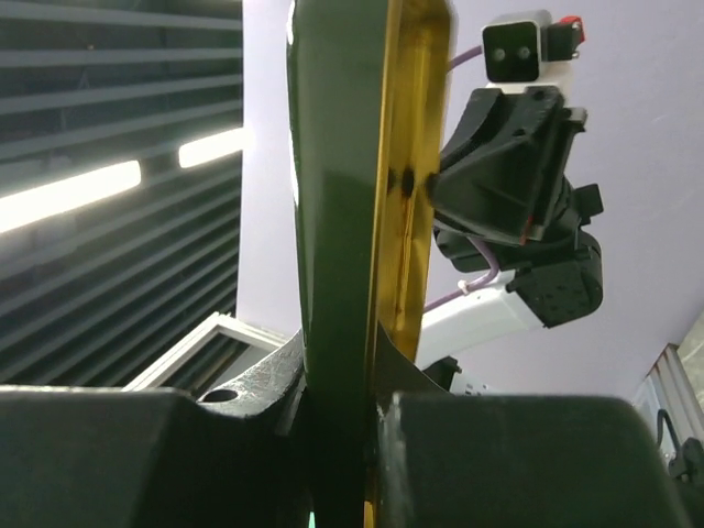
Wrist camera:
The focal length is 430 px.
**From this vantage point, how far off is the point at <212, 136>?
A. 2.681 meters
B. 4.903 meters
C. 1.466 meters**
A

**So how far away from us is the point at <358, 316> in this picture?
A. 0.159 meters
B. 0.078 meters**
B

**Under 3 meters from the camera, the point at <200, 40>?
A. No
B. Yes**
B

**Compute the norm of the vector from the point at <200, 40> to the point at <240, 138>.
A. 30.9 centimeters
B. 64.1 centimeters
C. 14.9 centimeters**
B

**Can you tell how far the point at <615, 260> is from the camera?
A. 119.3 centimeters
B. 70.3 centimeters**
B

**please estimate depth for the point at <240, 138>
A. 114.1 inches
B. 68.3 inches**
A

